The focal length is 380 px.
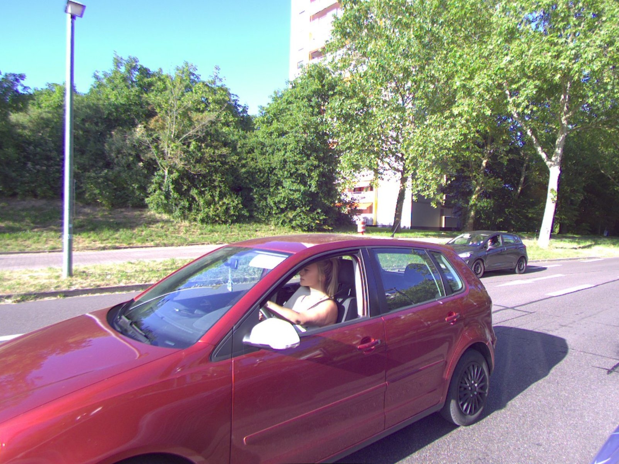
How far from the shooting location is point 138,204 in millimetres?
19874

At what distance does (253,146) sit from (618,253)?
22953 mm

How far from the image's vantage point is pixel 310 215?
74.5 feet

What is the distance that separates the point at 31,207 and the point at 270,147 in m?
12.0

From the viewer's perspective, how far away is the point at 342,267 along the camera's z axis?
4.08 m

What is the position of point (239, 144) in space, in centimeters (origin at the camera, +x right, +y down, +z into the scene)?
(-407, -489, 2252)

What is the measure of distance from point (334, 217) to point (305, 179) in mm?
3396

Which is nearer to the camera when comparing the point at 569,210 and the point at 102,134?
the point at 102,134

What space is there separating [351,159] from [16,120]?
18186 mm

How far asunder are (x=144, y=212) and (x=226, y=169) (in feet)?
16.1

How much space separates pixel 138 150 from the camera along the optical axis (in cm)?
2023

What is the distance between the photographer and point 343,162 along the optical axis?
70.8 ft

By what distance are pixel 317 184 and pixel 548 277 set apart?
545 inches

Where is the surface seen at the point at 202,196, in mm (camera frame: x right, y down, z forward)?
(-5626, -1817, 20467)

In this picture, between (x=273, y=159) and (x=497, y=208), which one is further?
(x=497, y=208)

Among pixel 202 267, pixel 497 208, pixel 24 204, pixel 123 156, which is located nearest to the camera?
pixel 202 267

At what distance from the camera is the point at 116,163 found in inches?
806

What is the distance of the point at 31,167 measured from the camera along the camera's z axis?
18162 mm

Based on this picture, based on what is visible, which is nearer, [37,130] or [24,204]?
[24,204]

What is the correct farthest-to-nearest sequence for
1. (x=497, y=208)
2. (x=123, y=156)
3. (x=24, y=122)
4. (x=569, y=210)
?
(x=569, y=210) → (x=497, y=208) → (x=24, y=122) → (x=123, y=156)

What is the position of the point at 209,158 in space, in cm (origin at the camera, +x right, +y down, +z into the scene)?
(-553, -392, 2154)

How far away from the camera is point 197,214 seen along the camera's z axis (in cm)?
1988

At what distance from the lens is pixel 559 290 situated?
926 cm
